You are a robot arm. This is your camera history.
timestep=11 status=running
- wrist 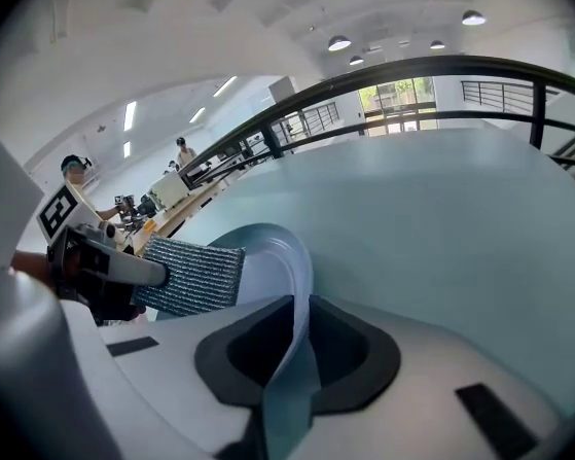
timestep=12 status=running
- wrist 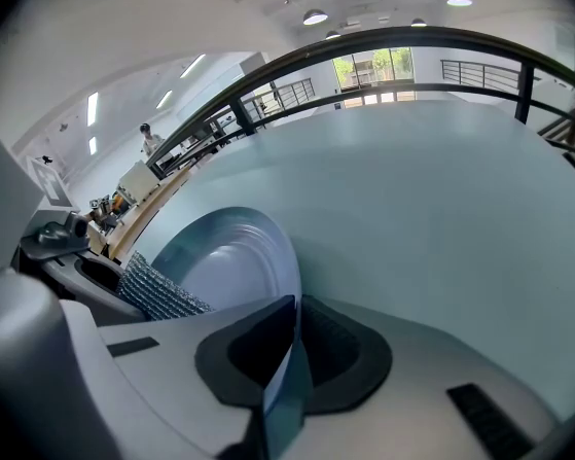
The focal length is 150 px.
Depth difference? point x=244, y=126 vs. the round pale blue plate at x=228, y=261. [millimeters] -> 583
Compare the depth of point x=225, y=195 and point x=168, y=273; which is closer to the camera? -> point x=168, y=273
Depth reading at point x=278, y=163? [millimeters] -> 322
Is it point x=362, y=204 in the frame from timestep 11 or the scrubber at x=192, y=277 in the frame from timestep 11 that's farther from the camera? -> point x=362, y=204 in the frame from timestep 11
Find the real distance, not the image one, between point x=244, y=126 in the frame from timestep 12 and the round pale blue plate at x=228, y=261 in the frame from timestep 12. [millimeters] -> 874
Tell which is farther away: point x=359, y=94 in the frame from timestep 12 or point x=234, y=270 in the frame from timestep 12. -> point x=359, y=94 in the frame from timestep 12
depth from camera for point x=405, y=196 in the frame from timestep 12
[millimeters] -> 148
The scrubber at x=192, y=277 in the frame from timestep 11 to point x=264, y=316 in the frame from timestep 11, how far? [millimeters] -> 118
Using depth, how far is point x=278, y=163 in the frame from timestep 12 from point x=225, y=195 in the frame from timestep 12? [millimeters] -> 134
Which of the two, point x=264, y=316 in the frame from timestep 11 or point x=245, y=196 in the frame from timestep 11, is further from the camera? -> point x=245, y=196 in the frame from timestep 11
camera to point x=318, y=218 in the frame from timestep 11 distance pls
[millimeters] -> 263
